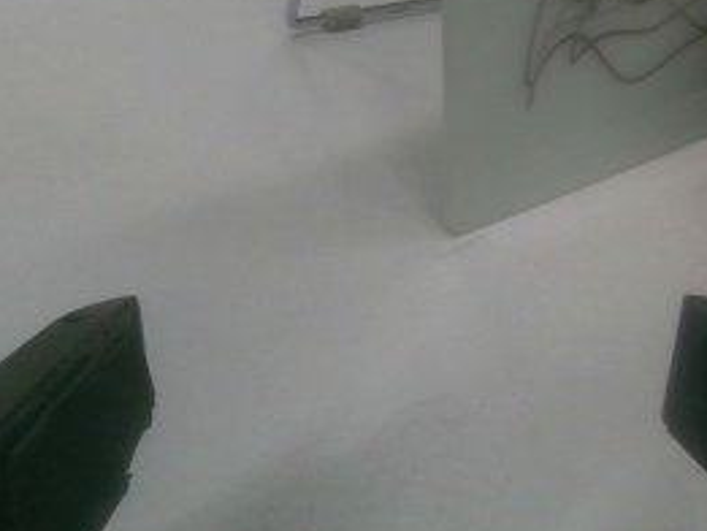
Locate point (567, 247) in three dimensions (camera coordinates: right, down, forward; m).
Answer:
(0.074, -0.006, 0.204)

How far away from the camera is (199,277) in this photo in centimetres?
17.4

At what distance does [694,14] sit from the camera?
0.735ft

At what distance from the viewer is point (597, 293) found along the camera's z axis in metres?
0.190

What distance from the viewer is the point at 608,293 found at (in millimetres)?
191

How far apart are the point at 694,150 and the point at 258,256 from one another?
0.645 feet

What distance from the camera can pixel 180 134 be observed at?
0.219 m

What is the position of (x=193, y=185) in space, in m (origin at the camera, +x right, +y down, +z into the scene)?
(-0.055, -0.027, 0.201)

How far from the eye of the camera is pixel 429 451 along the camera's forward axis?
0.147 m

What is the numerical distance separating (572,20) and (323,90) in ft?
0.336

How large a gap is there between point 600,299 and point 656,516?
0.226 ft

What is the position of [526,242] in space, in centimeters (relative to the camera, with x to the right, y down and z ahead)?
(5.9, -0.8, 20.3)

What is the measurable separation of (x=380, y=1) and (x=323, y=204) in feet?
0.544

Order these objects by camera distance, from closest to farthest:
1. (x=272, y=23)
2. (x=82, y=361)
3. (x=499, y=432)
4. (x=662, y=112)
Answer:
(x=82, y=361)
(x=499, y=432)
(x=662, y=112)
(x=272, y=23)

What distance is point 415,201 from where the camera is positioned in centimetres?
21.0

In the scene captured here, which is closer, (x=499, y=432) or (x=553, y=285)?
(x=499, y=432)

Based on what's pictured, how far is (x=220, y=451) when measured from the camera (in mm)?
140

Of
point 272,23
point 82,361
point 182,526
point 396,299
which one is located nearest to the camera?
point 82,361

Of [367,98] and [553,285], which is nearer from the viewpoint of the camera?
[553,285]

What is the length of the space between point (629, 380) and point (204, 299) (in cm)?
12.5

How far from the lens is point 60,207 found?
186 mm
